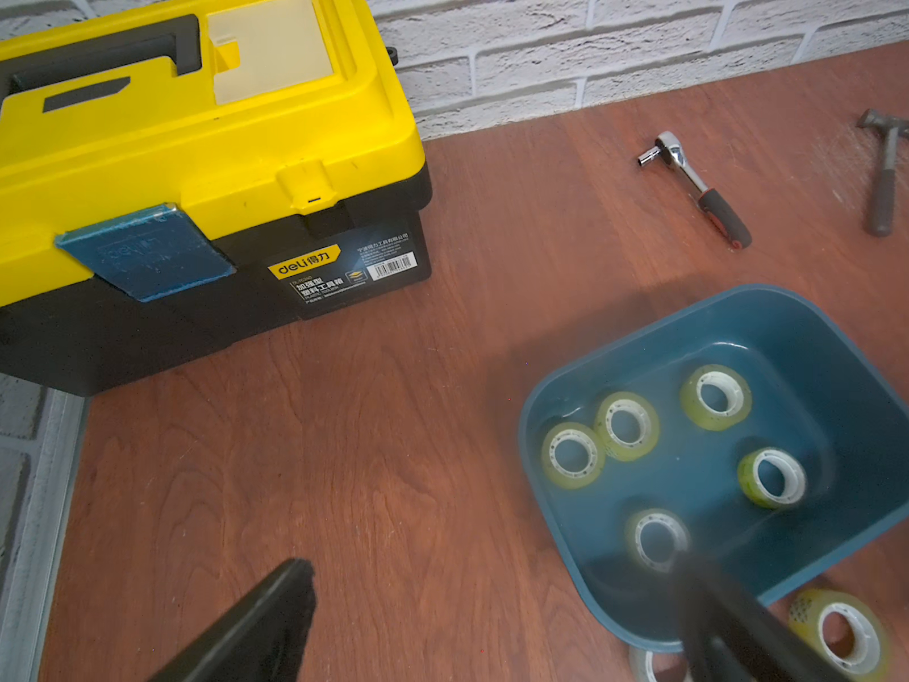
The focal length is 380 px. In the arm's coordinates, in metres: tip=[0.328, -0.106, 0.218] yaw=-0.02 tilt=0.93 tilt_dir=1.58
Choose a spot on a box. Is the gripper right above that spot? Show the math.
Box: at (880, 449)
Where the gripper would land: (508, 558)
Gap right in the picture ≈ 0.258 m
Gap up in the picture ≈ 0.061 m
Picture right, in the arm's axes = (cos(yaw), sin(yaw)) = (cos(-0.02), sin(-0.02)) = (1.000, -0.020)
Picture up, in the arm's axes = (-sin(yaw), cos(yaw)) = (0.020, 1.000)
Move = gap right · picture right + gap up · picture up = 0.258 · (1.000, -0.020) + 0.061 · (0.020, 1.000) = (0.259, 0.056) m
New position = tip + move = (0.328, -0.106) + (0.259, 0.056) = (0.587, -0.050) m
Length of the move = √(0.259² + 0.056²) = 0.265 m
Lined up (within 0.02 m)? 0.265 ≥ 0.02, so no
